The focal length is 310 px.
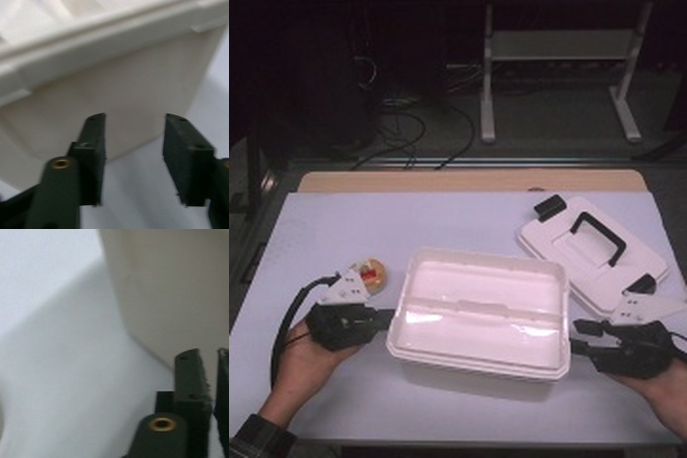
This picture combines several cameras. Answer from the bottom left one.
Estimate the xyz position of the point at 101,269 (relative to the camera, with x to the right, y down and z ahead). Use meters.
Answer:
(-0.008, -0.055, 0.241)

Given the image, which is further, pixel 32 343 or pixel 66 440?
pixel 32 343

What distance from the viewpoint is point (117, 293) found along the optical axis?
170 mm

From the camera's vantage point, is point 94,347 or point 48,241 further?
point 48,241

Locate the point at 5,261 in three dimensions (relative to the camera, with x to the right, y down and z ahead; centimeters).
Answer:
(-8.1, -6.3, 26.1)

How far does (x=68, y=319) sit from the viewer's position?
0.719ft

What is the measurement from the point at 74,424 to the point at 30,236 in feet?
0.553

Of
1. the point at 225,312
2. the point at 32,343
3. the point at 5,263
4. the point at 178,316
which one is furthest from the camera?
the point at 5,263

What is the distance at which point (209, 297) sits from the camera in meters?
0.114

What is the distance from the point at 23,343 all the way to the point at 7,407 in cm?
4.3

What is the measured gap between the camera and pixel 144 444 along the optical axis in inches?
2.46

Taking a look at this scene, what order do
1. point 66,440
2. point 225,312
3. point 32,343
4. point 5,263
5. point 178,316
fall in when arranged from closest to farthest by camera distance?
point 225,312 → point 178,316 → point 66,440 → point 32,343 → point 5,263

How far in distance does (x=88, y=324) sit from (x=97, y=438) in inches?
3.05

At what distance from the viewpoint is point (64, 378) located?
7.65 inches

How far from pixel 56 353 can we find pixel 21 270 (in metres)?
0.082

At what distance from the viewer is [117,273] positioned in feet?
0.512

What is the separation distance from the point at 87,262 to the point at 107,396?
0.374 feet

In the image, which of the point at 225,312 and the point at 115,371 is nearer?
the point at 225,312

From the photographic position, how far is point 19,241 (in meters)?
0.272

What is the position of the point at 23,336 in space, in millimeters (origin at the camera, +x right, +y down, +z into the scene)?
(-57, -4, 217)

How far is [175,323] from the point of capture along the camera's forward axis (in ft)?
0.458

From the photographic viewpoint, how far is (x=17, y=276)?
0.249 metres
